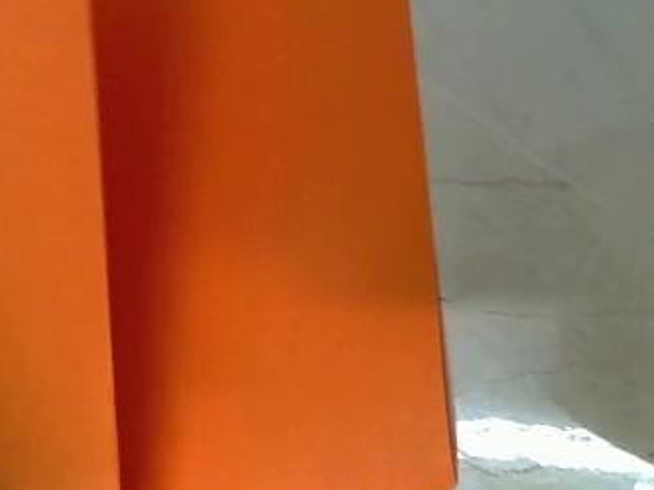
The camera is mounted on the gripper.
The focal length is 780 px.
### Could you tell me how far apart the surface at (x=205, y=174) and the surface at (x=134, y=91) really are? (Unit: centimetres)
1.8

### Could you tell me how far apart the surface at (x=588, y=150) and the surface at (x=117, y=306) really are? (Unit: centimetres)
9.0

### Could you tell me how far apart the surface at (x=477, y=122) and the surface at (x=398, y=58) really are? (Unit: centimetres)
1.3

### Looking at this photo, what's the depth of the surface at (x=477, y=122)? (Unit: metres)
0.098

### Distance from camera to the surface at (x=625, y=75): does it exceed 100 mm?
No.

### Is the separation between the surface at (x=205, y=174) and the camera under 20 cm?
Yes.

